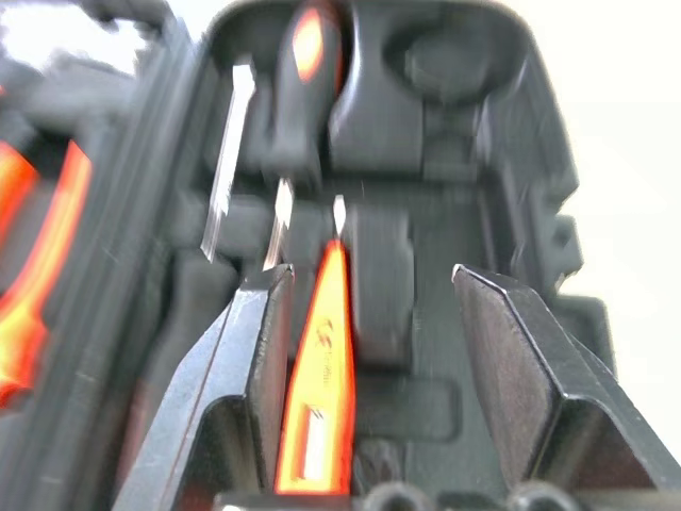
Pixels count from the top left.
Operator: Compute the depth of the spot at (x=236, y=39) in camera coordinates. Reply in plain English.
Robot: The depth of the spot at (x=236, y=39) is 18.9 centimeters.
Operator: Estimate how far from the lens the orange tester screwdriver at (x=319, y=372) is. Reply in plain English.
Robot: The distance between the lens and the orange tester screwdriver at (x=319, y=372) is 11.8 centimeters.
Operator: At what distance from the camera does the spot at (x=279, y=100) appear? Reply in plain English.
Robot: Relative to the camera, the spot at (x=279, y=100) sits at a depth of 17.1 centimeters.
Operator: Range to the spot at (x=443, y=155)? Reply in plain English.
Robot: The spot at (x=443, y=155) has a depth from the camera of 16.3 centimeters.
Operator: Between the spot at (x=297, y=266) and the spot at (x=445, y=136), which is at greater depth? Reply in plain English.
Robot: Of the pair the spot at (x=297, y=266) and the spot at (x=445, y=136), the one farther out is the spot at (x=445, y=136).
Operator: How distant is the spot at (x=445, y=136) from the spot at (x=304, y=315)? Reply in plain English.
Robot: In the real scene, the spot at (x=304, y=315) and the spot at (x=445, y=136) are separated by 9.2 centimeters, point to point.
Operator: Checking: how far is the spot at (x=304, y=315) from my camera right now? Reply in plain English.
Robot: The spot at (x=304, y=315) has a depth from the camera of 13.1 centimeters.
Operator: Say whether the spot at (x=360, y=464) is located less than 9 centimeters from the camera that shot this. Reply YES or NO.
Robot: NO
